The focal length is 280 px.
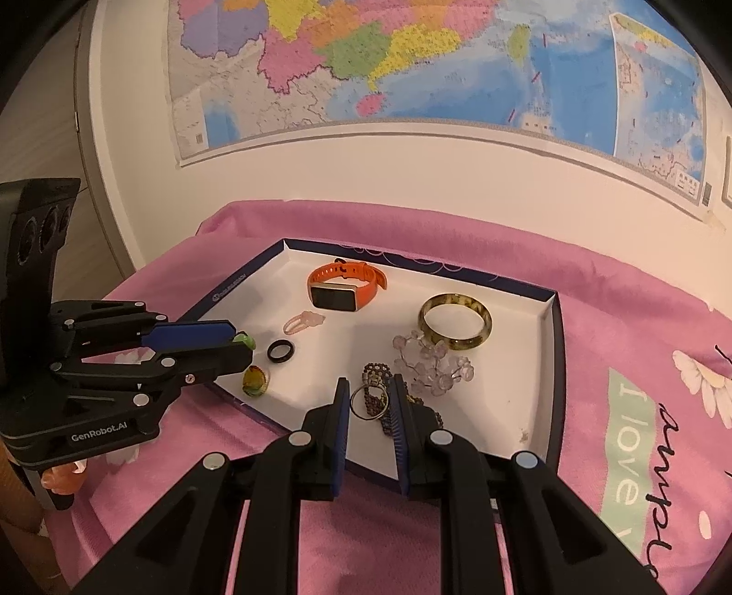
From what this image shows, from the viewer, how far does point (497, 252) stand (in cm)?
28.2

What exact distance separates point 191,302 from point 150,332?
0.18m

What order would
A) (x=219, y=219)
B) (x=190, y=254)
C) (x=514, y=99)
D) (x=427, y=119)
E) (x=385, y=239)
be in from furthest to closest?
1. (x=219, y=219)
2. (x=190, y=254)
3. (x=385, y=239)
4. (x=427, y=119)
5. (x=514, y=99)

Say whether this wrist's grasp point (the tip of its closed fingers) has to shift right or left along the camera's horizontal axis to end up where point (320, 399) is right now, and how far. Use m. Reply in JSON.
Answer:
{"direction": "left", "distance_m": 0.033}

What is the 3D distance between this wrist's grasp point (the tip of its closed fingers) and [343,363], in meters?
0.08

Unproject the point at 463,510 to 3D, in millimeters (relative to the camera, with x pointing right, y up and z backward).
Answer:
(22, -44, -50)

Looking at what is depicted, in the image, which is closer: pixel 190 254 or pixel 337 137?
pixel 337 137

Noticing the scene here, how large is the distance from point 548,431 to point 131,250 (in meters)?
1.50

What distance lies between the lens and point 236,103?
1.070 feet

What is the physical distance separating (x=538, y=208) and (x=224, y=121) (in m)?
0.51

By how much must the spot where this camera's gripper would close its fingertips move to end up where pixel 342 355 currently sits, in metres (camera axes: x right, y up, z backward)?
(-0.020, 0.007, -0.083)

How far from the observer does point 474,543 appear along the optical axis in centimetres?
4.0

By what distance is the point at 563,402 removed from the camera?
13.0 cm

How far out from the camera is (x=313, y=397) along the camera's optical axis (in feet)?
0.61

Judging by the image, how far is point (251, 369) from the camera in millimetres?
193

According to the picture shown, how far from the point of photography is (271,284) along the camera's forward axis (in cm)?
29.4

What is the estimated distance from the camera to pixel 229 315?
256 millimetres

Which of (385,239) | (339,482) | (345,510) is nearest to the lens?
(339,482)

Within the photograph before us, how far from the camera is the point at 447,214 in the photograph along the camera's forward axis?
304 mm

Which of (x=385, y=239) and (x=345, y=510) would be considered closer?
(x=345, y=510)

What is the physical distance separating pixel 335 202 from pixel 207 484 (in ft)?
1.22

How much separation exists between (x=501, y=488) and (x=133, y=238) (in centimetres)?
147.5

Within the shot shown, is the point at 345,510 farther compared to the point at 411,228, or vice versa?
the point at 411,228

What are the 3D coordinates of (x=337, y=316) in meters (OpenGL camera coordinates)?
(-0.026, 0.000, -0.245)

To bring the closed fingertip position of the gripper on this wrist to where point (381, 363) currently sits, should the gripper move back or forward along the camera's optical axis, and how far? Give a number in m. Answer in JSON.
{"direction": "forward", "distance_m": 0.067}

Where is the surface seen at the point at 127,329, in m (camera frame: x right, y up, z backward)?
(-0.140, -0.007, -0.119)

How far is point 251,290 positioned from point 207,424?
15.6 cm
